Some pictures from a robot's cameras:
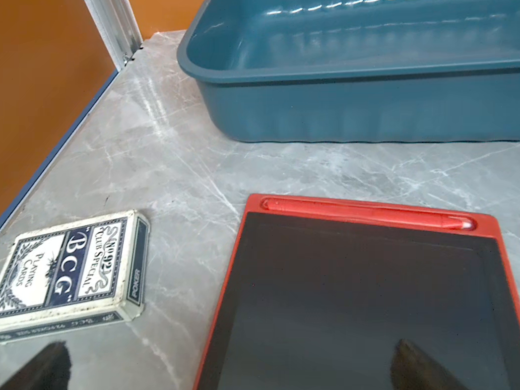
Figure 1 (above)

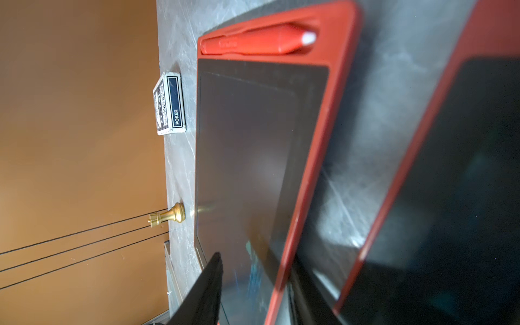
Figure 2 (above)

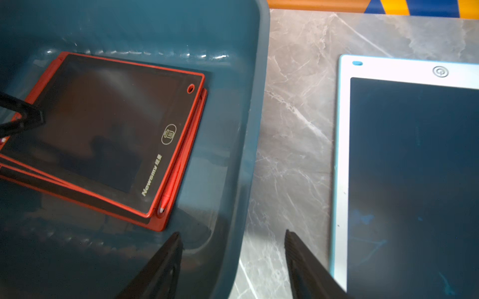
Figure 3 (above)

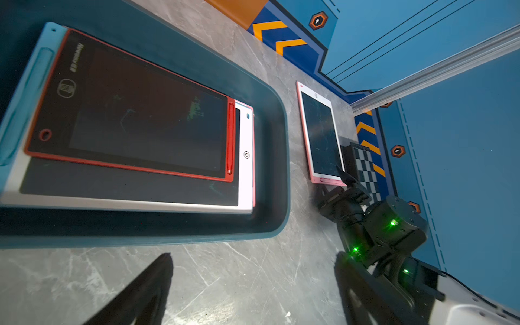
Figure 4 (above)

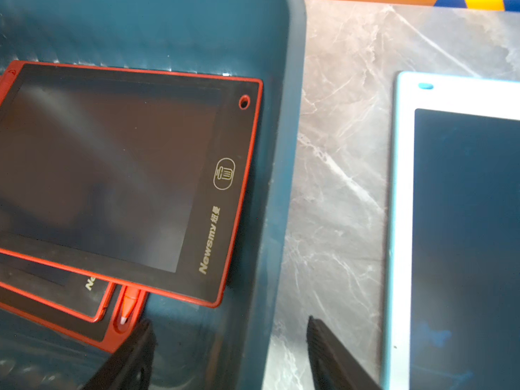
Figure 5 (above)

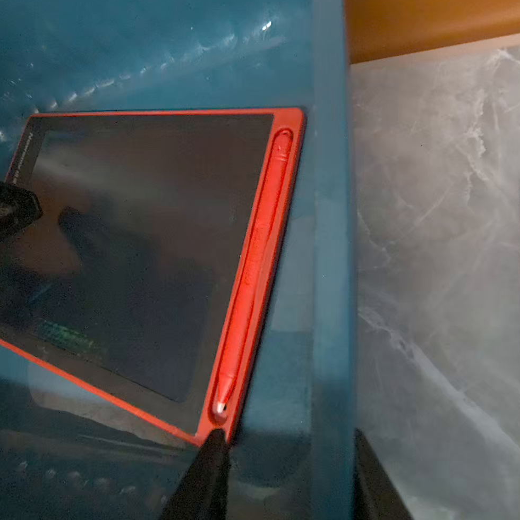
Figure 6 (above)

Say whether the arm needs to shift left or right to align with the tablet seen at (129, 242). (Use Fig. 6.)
left

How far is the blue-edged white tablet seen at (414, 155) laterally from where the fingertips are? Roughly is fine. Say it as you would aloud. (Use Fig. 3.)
right sixteen centimetres

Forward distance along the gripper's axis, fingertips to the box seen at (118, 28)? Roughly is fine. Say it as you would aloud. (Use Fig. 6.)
sixteen centimetres

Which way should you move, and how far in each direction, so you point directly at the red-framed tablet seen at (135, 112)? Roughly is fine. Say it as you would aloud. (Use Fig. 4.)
left fifteen centimetres / up three centimetres

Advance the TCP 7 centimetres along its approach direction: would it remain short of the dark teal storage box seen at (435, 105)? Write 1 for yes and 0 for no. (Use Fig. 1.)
1

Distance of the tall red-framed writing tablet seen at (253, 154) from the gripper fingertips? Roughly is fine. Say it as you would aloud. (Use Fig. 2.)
five centimetres

